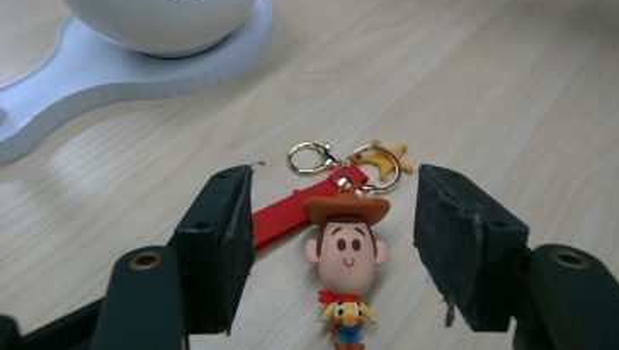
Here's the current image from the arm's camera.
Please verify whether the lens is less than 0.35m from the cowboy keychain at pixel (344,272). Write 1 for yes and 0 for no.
1
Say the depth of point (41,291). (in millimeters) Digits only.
170
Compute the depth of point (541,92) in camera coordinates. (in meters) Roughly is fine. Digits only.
0.26
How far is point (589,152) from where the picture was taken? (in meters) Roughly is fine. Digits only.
0.22
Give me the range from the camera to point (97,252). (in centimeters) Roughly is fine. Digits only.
18
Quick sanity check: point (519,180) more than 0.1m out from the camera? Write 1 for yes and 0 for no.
1
